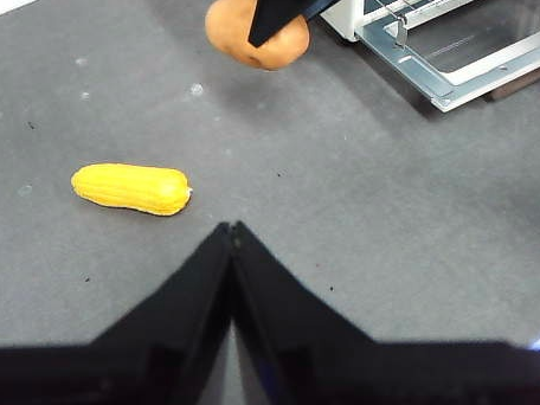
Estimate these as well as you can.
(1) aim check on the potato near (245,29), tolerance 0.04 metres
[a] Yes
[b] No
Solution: a
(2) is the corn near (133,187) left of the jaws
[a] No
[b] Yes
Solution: b
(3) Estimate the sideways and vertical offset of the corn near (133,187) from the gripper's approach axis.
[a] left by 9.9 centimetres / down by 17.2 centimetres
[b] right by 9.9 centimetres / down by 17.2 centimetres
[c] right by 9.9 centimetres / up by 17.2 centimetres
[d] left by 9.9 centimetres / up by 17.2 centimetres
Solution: a
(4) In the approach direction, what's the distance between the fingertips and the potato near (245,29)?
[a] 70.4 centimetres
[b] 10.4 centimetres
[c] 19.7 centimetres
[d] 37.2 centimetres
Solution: d
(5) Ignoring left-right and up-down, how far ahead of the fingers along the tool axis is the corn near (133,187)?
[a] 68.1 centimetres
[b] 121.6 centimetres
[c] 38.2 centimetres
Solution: c
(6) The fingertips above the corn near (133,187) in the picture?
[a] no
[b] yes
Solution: a
